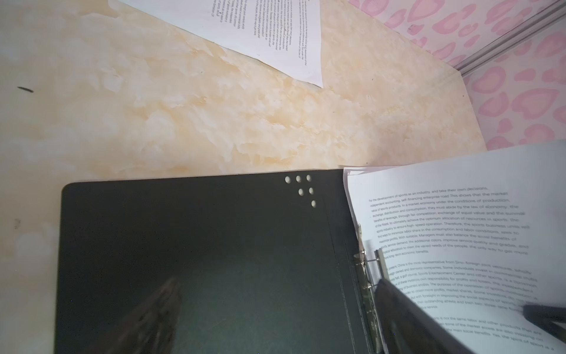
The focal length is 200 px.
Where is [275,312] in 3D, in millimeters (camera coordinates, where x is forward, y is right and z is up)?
(184, -2, -118)

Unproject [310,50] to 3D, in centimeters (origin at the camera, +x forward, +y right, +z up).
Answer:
(31.2, 5.3, 18.5)

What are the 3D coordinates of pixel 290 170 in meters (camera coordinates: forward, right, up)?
(0.236, 0.016, 0.006)

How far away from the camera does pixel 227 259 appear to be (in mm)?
178

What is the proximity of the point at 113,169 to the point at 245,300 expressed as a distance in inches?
5.94

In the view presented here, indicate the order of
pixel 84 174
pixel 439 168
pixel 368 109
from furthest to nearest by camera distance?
pixel 368 109 → pixel 439 168 → pixel 84 174

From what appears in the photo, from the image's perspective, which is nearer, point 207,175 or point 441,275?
point 207,175

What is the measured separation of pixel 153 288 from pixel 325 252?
0.547 ft

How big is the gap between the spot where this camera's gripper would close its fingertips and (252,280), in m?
0.099

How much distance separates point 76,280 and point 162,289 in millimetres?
102

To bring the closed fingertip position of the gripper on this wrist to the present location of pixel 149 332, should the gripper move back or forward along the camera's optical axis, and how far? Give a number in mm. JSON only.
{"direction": "back", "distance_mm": 21}

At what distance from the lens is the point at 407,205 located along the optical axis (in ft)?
0.873

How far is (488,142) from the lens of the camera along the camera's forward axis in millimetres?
585

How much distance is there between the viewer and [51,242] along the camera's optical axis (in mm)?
134

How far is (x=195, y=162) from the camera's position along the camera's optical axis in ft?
0.624

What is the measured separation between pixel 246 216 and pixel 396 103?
368 mm

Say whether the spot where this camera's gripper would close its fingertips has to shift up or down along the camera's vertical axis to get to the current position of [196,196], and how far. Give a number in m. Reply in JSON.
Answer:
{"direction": "up", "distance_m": 0.034}

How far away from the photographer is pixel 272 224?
0.206 meters

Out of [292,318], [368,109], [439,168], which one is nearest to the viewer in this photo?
[292,318]

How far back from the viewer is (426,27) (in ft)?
1.672

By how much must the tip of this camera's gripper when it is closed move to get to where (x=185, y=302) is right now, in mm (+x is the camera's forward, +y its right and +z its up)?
(63, -72, -42)

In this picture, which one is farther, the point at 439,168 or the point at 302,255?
the point at 439,168

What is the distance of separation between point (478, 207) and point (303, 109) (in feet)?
0.772

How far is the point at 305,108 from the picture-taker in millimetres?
274

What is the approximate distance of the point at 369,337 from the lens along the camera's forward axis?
222 mm

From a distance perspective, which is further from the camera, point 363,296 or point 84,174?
point 363,296

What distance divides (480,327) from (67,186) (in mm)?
415
